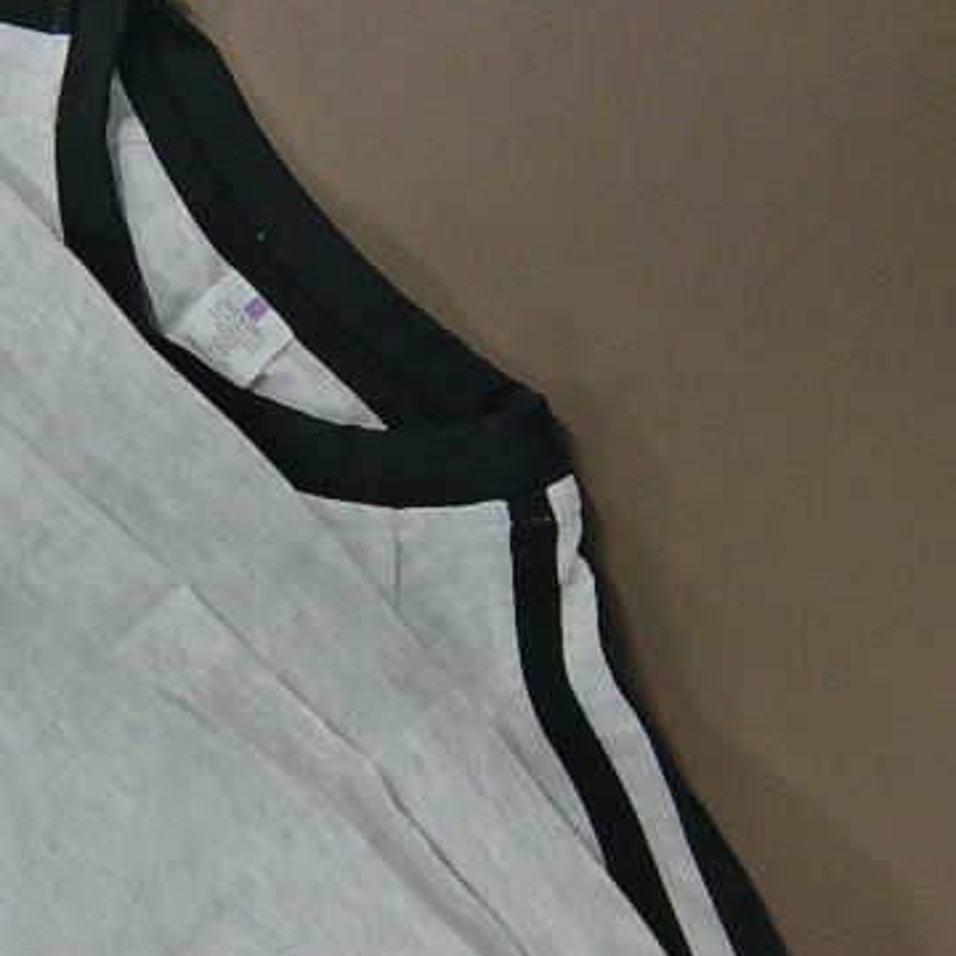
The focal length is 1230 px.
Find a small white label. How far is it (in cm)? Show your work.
Location: (229, 327)
Edge pixels: (199, 299), (265, 365)
Size in the image = sqrt((265 - 199)^2 + (365 - 299)^2) = 93 px
True size ≈ 2.6 cm
Depth = focal length * true size / size in the image = 1230 * 2.6 / 93 = 34.4 cm
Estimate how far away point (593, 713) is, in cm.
29.9
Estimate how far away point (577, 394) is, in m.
0.302
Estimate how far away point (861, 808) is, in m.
0.282
